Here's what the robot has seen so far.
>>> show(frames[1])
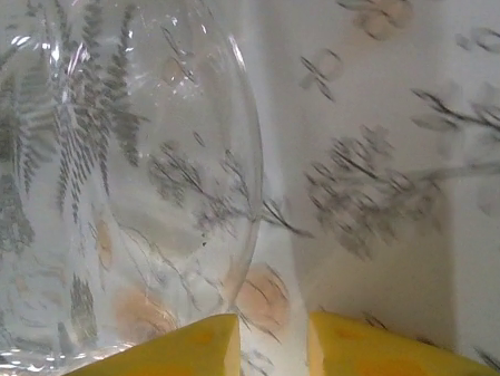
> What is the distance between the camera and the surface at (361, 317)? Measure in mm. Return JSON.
{"value_mm": 88}
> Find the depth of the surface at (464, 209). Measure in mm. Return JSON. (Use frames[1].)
{"value_mm": 71}
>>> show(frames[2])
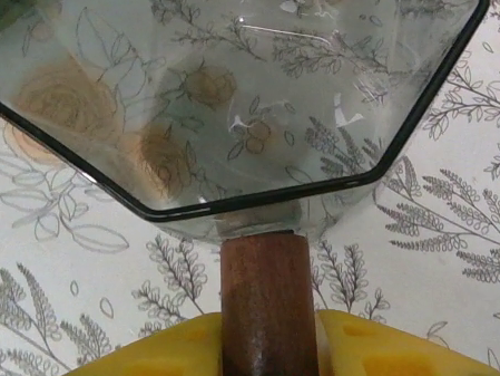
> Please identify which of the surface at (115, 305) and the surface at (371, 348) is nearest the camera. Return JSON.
{"value": "surface at (371, 348)"}
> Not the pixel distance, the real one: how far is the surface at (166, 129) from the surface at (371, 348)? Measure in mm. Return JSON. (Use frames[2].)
{"value_mm": 117}
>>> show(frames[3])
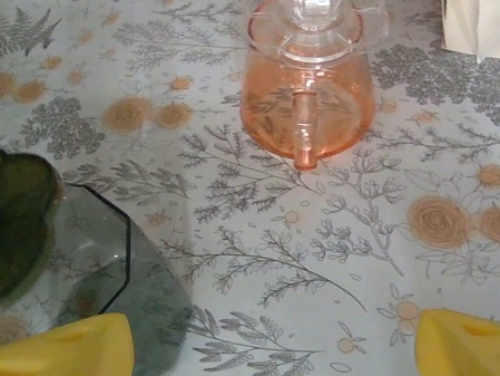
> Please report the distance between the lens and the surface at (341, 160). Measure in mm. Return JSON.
{"value_mm": 321}
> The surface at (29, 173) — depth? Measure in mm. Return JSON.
{"value_mm": 173}
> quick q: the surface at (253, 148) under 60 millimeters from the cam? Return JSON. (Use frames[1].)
{"value": false}
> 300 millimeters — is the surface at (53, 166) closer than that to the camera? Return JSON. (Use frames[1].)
{"value": true}
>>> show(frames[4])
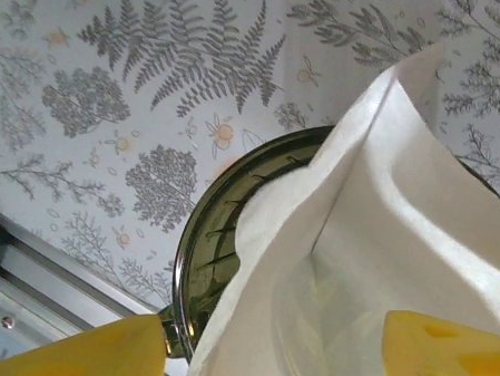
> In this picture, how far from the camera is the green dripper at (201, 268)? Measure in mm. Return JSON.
{"value_mm": 142}
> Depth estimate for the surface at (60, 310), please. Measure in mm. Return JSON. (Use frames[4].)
{"value_mm": 361}
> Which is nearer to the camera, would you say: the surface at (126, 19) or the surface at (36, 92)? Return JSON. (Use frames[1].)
{"value": "surface at (126, 19)"}
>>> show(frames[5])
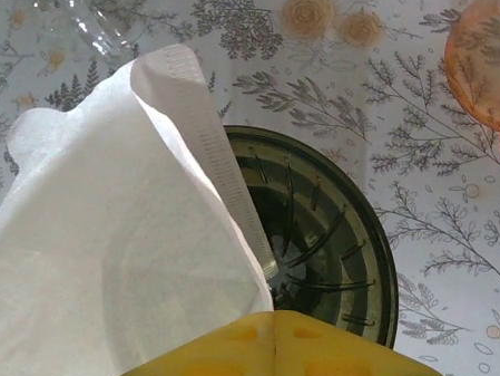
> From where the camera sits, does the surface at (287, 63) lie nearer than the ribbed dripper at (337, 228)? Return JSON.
{"value": false}
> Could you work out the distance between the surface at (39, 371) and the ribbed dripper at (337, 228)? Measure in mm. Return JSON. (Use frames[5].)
{"value_mm": 96}
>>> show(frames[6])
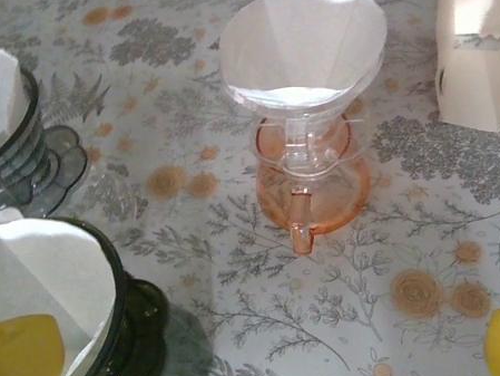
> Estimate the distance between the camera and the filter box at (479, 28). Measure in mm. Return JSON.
{"value_mm": 339}
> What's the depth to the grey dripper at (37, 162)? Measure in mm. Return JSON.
{"value_mm": 324}
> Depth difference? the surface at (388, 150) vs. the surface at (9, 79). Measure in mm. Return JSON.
{"value_mm": 110}
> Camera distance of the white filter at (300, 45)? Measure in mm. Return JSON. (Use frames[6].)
{"value_mm": 291}
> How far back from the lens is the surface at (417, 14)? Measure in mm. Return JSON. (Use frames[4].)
{"value_mm": 266}
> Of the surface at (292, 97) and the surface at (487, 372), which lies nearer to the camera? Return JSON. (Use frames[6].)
{"value": "surface at (292, 97)"}
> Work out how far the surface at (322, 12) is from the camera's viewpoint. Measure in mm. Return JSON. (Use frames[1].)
{"value_mm": 86}
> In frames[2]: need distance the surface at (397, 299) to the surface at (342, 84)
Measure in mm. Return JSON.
{"value_mm": 84}
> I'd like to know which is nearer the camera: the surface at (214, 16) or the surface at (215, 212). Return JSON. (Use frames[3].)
{"value": "surface at (215, 212)"}
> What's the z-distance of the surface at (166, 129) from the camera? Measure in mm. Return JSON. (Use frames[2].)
{"value_mm": 165}
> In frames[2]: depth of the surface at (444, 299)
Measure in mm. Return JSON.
{"value_mm": 154}
